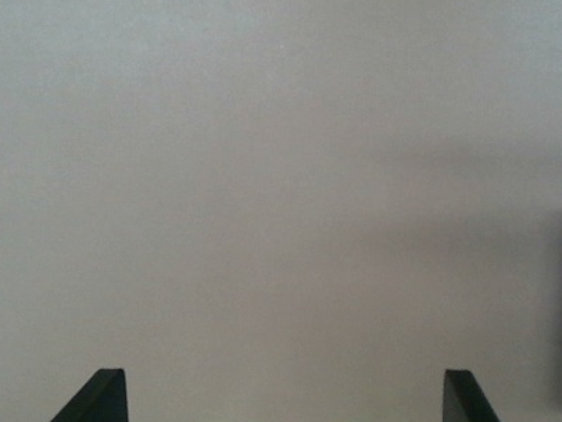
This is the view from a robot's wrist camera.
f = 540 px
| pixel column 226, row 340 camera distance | 678 mm |
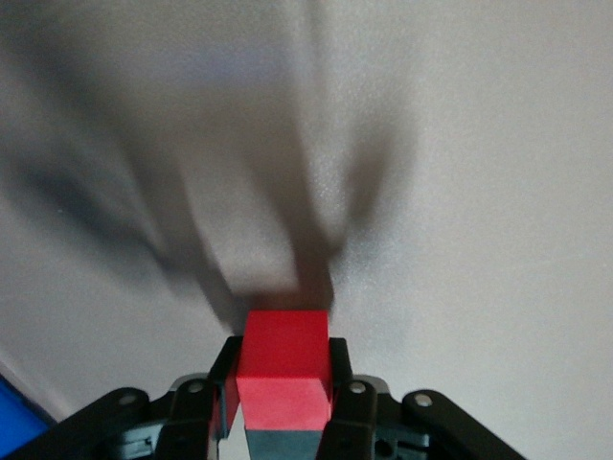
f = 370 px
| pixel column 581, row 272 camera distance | 159 mm |
